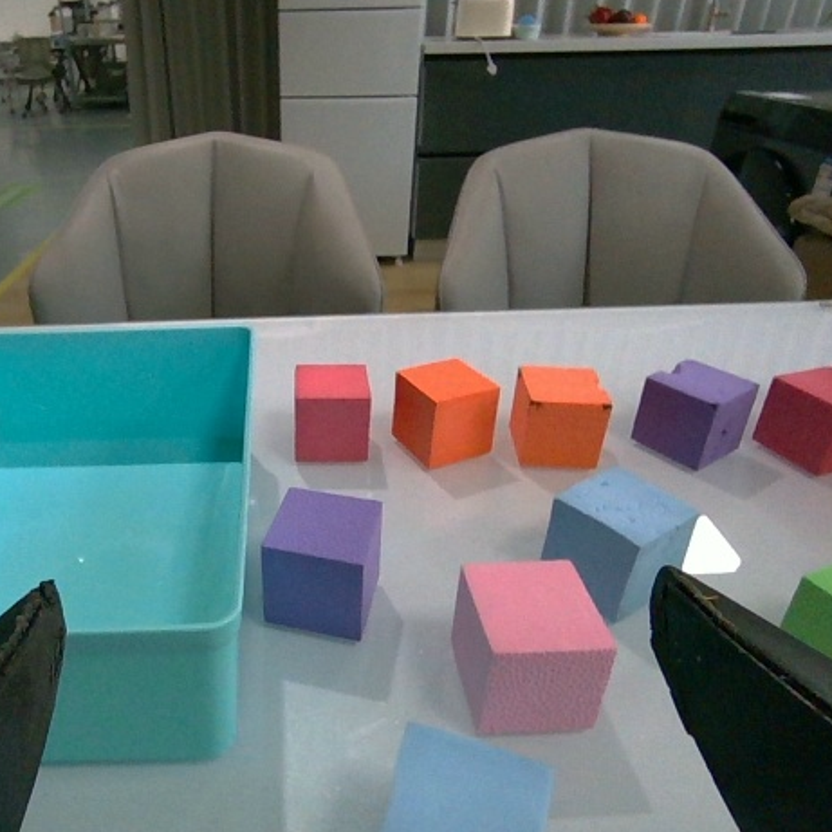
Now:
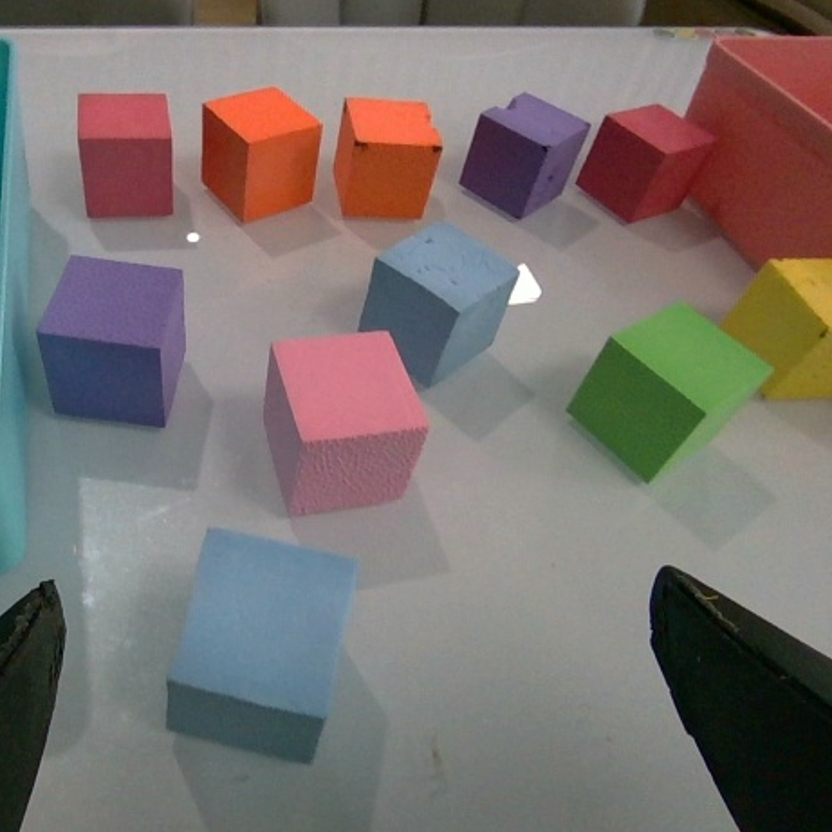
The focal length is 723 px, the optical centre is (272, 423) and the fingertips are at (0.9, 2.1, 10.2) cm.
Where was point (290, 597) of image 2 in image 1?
[487, 793]
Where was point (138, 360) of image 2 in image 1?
[343, 574]
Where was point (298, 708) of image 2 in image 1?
out of view
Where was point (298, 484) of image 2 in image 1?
[488, 699]
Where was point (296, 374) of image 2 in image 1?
[486, 593]
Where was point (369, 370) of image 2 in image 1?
[554, 594]
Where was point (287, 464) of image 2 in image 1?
[477, 680]
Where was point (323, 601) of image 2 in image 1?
[520, 802]
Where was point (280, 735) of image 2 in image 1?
out of view
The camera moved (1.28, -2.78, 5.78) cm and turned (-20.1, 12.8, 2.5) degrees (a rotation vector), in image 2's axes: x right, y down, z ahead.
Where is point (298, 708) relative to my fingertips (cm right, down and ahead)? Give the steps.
In image 1: out of view, so can't triangulate
Depth: about 23.4 cm
Right of the camera = (x - centre x) * depth / focal length = (298 - 272) * 23.4 / 723 = 0.8 cm
Down from the camera = (y - centre y) * depth / focal length = (708 - 423) * 23.4 / 723 = 9.2 cm
From the fingertips = (right, down, depth) - fingertips = (0.8, 9.2, 23.4) - (0.9, 2.1, 10.2) = (-0.1, 7.1, 13.2) cm
Between the fingers? no
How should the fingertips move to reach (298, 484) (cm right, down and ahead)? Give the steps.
In image 1: (488, 699)
Lens distortion: small
Without the rotation = (488, 699) rotated by (20.1, -12.8, -2.5) degrees = (316, 422)
Shift in y = 422 - 484 = -62 px
Pixels from centre = 422 - 423 = -1 px
Depth = (focal length * move down - pixels from centre * move ahead) / shift = (723 * (-2.78) - (-1) * 5.78) / (-62) = (-2009.94 - (-5.78)) / (-62) = -2004.16 / (-62) = 32.3 cm
Right of the camera = (x - centre x) * depth / focal length = (298 - 272) * 32.3 / 723 = 1.2 cm
Down from the camera = (y - centre y) * depth / focal length = (484 - 423) * 32.3 / 723 = 2.7 cm
From the fingertips = (right, down, depth) - fingertips = (1.2, 2.7, 32.3) - (0.9, 2.1, 10.2) = (0.3, 0.6, 22.1) cm
Between the fingers? no
